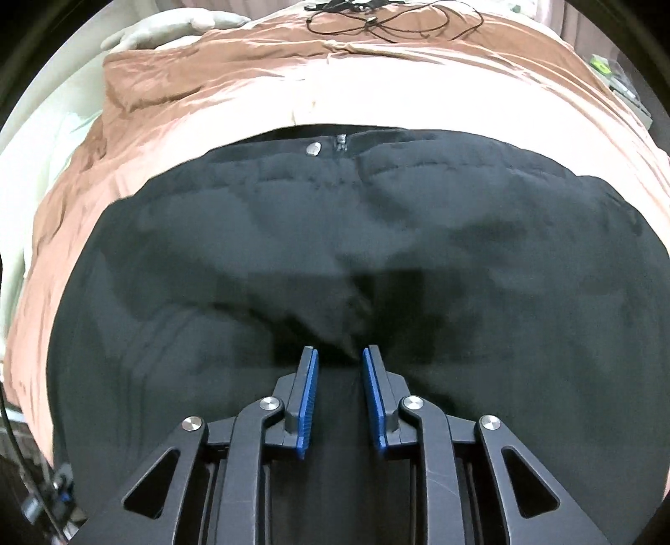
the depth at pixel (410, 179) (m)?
Roughly 0.141 metres.
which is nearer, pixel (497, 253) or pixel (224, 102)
Pixel (497, 253).
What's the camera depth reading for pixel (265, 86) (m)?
Roughly 0.284 metres.
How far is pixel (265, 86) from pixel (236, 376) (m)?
Roughly 0.388 metres.
